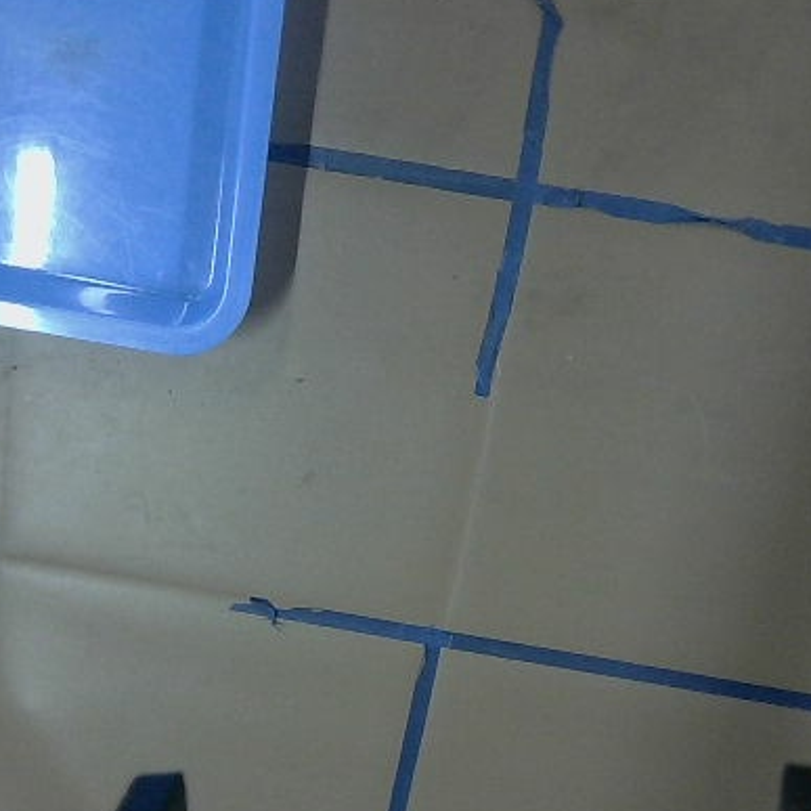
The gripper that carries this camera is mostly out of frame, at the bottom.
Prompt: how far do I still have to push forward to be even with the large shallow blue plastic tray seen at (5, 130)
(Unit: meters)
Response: 0.323 meters

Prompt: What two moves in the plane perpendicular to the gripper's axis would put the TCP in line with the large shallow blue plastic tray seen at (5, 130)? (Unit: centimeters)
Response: Left 20.4 centimeters and up 17.0 centimeters

